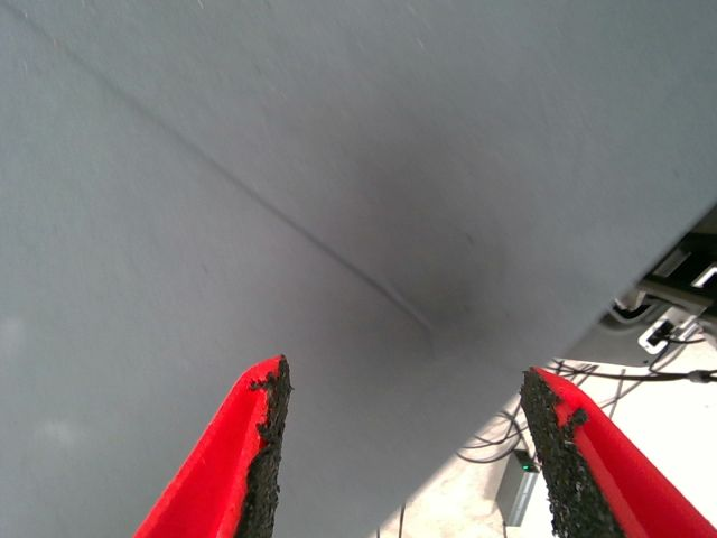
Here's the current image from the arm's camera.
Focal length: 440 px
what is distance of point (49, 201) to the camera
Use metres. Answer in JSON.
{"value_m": 0.193}
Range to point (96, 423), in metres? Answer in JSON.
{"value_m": 0.226}
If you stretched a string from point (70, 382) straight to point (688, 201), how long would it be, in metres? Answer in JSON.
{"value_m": 0.325}
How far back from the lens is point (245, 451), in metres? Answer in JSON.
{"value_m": 0.070}
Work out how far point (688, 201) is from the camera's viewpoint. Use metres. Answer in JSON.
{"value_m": 0.216}
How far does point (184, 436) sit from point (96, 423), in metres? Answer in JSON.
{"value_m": 0.045}
